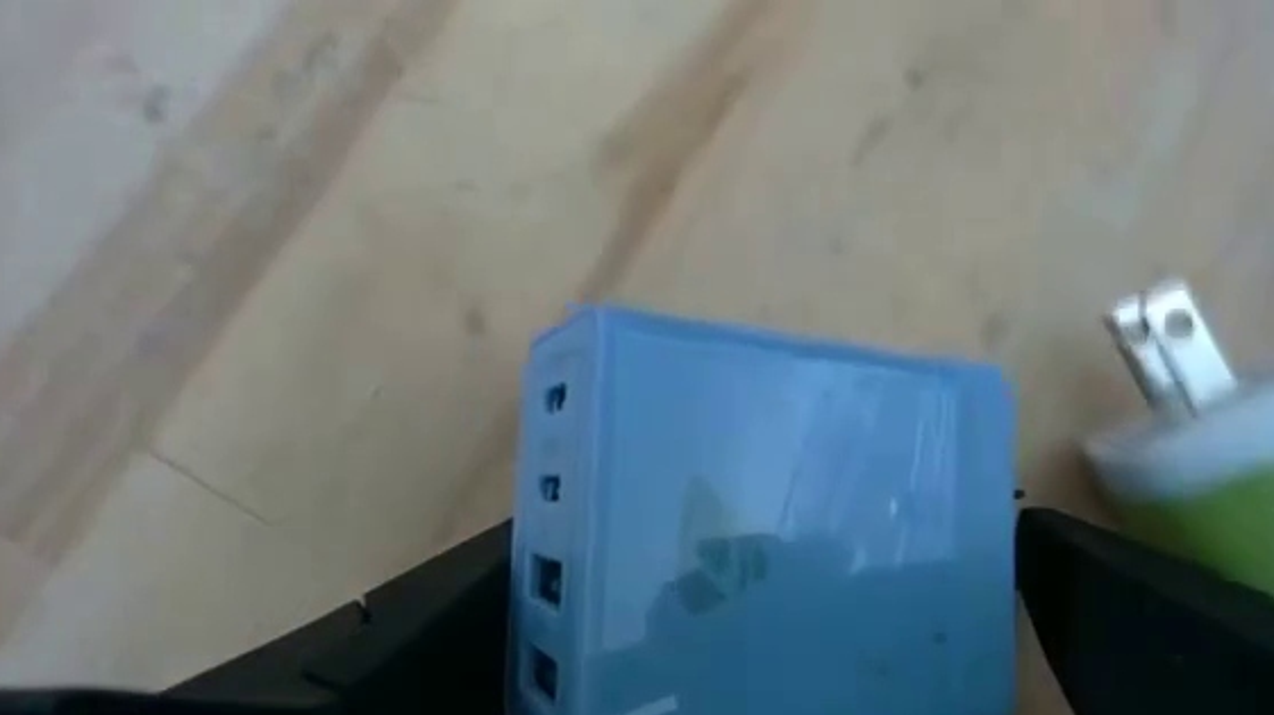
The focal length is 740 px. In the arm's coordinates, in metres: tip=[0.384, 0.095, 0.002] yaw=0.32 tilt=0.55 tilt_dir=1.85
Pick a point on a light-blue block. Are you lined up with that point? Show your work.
Light-blue block: pixel (764, 609)
Spot straight below the gripper: (785, 538)
Gap right in the image: about -0.006 m
Gap up in the image: about -0.008 m
Image right, in the arm's axes = (cos(yaw), sin(yaw)) = (cos(0.32), sin(0.32)) = (0.949, 0.315)
Image up, in the arm's axes = (-sin(yaw), cos(yaw)) = (-0.315, 0.949)
Move = gap right * image right + gap up * image up = -0.006 * (0.949, 0.315) + (-0.008) * (-0.315, 0.949) = (-0.003, -0.009) m
Target = tip + move = (0.384, 0.095) + (-0.003, -0.009) = (0.381, 0.086) m
Length of the move = sqrt((-0.003)^2 + (-0.009)^2) = 0.009 m
Lined up (within 0.02 m)? 0.009 < 0.02, so yes
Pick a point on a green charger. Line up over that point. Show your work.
Green charger: pixel (1259, 484)
Spot straight below the gripper: (785, 538)
Gap right in the image: about 0.051 m
Gap up in the image: about 0.005 m
Image right, in the arm's axes = (cos(yaw), sin(yaw)) = (cos(0.32), sin(0.32)) = (0.949, 0.315)
Image up, in the arm's axes = (-sin(yaw), cos(yaw)) = (-0.315, 0.949)
Move = gap right * image right + gap up * image up = 0.051 * (0.949, 0.315) + 0.005 * (-0.315, 0.949) = (0.047, 0.021) m
Target = tip + move = (0.384, 0.095) + (0.047, 0.021) = (0.431, 0.116) m
Length of the move = sqrt(0.047^2 + 0.021^2) = 0.051 m
Already lined up (within 0.02 m)? 0.051 >= 0.02, so no
